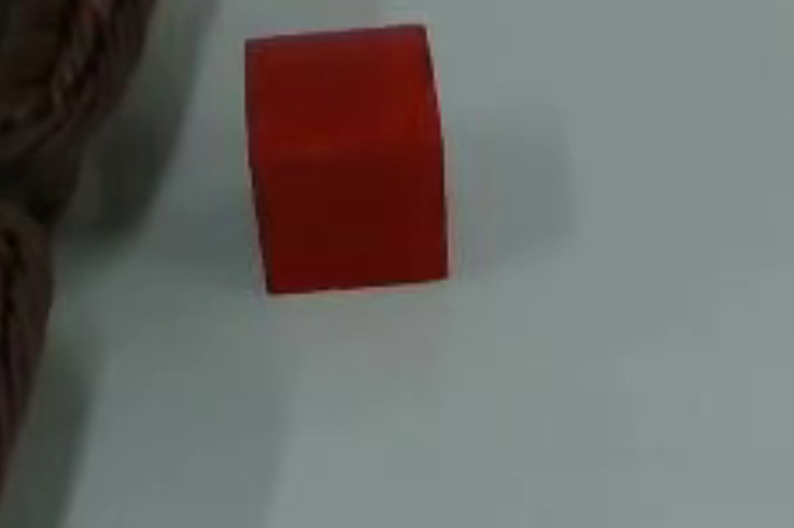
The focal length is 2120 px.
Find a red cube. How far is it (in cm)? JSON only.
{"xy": [348, 159], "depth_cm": 54.0}
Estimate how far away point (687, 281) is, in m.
0.57
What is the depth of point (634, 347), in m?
0.56
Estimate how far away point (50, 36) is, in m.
0.63
